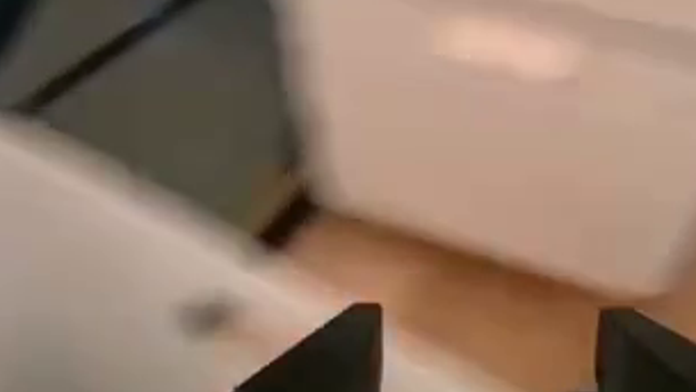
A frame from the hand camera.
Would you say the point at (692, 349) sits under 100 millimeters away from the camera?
Yes

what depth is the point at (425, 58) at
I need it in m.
0.410 meters

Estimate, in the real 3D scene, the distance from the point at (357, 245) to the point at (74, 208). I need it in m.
0.307 meters

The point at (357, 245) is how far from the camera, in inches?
22.4 inches

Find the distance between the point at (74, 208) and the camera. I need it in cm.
28.5 centimeters

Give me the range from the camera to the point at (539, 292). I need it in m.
0.542 meters

